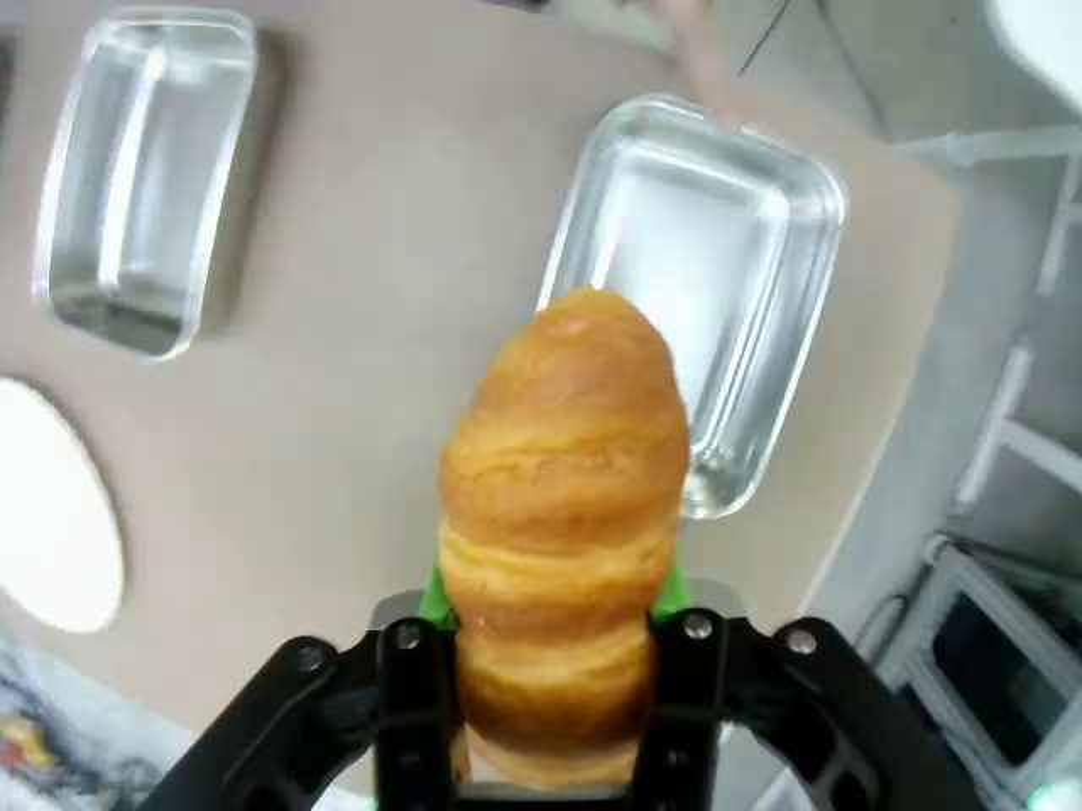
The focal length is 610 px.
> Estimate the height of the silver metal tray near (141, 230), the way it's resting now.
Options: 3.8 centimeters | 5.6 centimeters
5.6 centimeters
